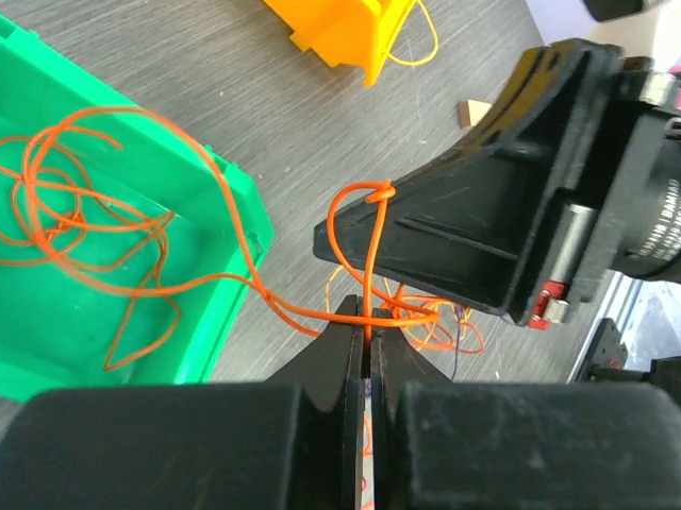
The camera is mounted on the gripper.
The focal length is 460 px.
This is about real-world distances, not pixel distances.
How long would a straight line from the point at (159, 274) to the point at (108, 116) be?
They're about 3.9 inches apart.
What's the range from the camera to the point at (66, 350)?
Maybe 9.5 inches.
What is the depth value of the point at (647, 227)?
Close to 6.2 inches.
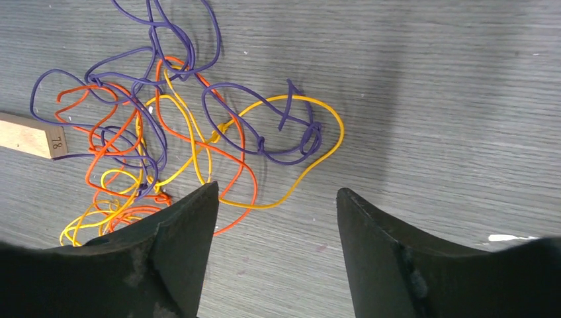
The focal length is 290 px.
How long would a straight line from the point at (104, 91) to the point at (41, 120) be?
They're about 3.0 inches apart.
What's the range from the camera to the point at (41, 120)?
Maybe 9.1 inches.
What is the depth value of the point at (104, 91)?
Close to 8.0 inches.
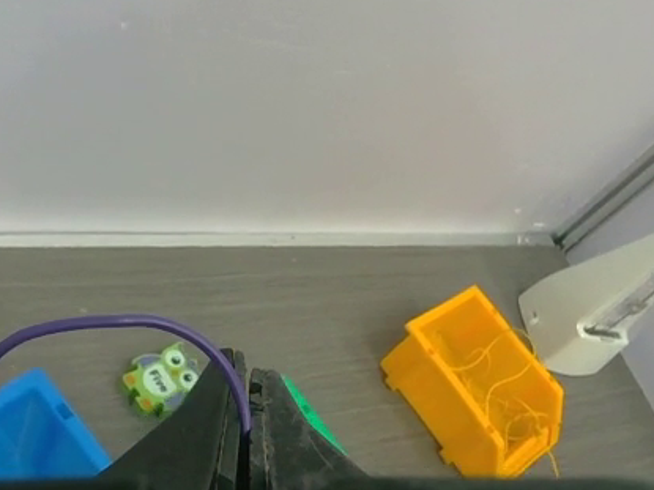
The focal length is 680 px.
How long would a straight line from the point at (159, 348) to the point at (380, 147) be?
They're about 12.0 inches apart.
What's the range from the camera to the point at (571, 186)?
Maybe 36.5 inches.
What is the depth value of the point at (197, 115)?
Close to 23.4 inches.
